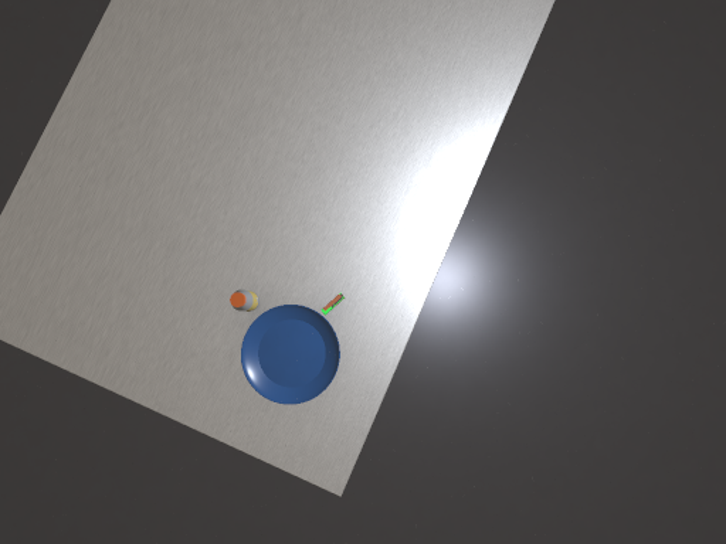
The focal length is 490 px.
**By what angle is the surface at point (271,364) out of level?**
0°.

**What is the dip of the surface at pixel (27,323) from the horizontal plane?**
0°.

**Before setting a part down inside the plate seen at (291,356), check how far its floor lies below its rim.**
2 cm.

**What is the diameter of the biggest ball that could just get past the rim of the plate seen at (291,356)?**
21 cm.

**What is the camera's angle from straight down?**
5°.

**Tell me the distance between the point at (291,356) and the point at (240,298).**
18 cm.

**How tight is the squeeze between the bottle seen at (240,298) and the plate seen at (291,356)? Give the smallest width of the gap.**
2 cm.

